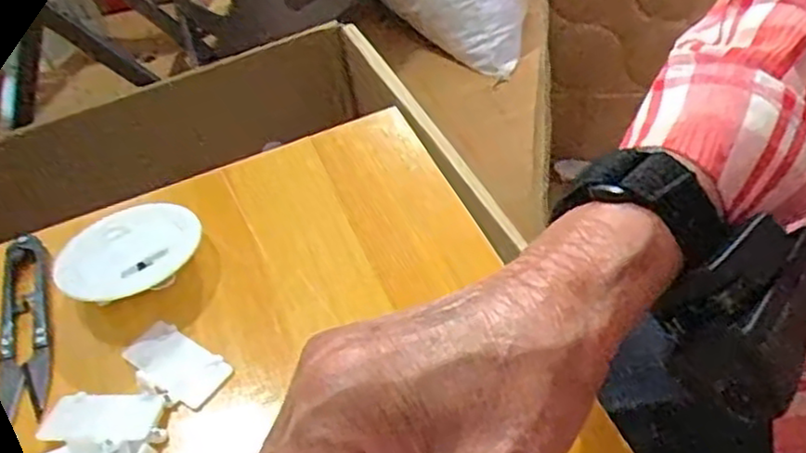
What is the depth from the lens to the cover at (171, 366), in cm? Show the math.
Edges: (135, 341), (214, 393)
Actual span across the view: about 4.0 cm
Span in the image = sqrt((214 - 135)^2 + (393 - 341)^2) = 95 px
Focal length: about 730 px
Distance from the camera = focal length * actual span / span in the image = 730 * 4.0 / 95 = 30.7 cm
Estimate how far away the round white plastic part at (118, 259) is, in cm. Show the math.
Edges: (52, 277), (203, 228)
Actual span across the view: about 7.4 cm
Span in the image = sqrt((203 - 52)^2 + (277 - 228)^2) = 159 px
Distance from the camera = focal length * actual span / span in the image = 730 * 7.4 / 159 = 34.0 cm
